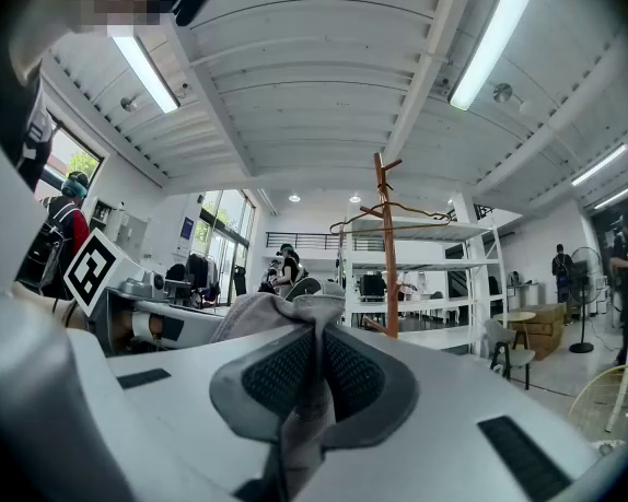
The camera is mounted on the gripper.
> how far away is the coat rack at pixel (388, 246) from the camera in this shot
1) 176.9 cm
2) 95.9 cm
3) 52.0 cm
3) 52.0 cm
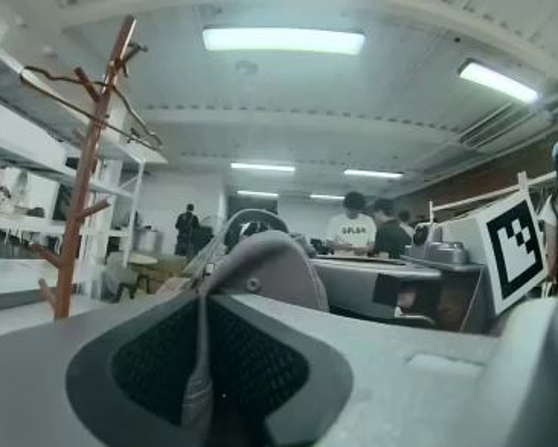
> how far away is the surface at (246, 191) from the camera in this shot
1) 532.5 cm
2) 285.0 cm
1) 532.5 cm
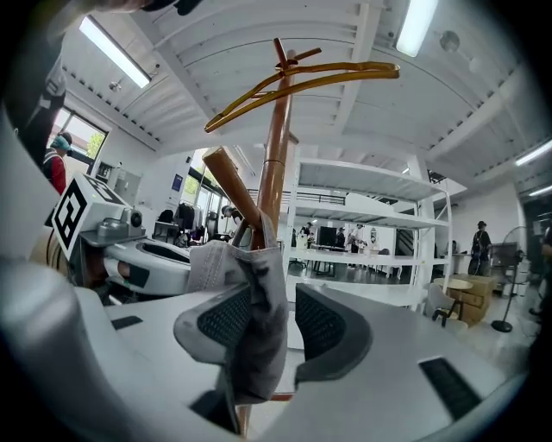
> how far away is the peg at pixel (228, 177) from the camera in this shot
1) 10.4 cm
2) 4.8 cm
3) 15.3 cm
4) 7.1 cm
1) 10.4 cm
